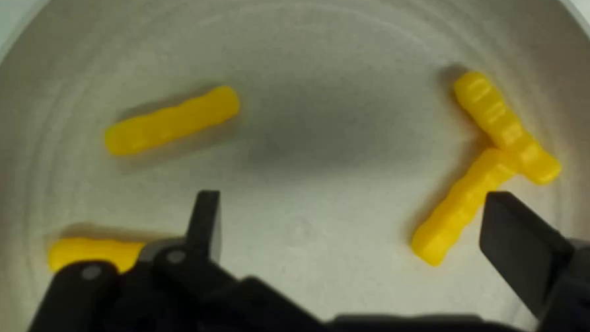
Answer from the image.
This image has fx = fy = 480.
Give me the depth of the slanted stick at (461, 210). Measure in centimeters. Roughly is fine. 20 centimetres
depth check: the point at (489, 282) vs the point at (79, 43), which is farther the point at (489, 282)
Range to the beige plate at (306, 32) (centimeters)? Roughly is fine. 19 centimetres
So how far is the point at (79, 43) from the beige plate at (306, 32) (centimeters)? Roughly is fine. 9 centimetres
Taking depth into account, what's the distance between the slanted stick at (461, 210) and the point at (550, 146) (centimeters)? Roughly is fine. 4 centimetres
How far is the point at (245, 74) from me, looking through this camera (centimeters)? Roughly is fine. 19 centimetres
